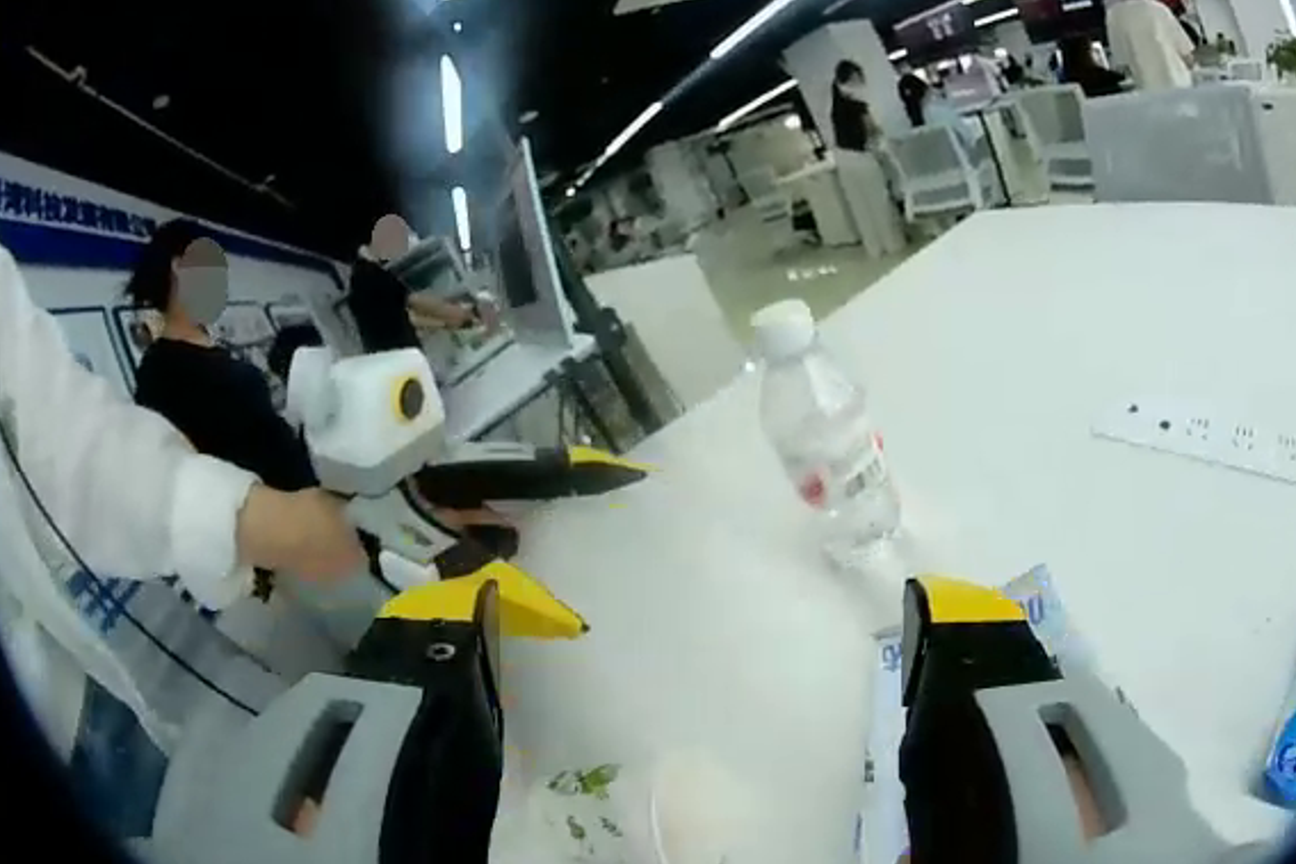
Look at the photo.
The true width of the bottle is 5.5cm.
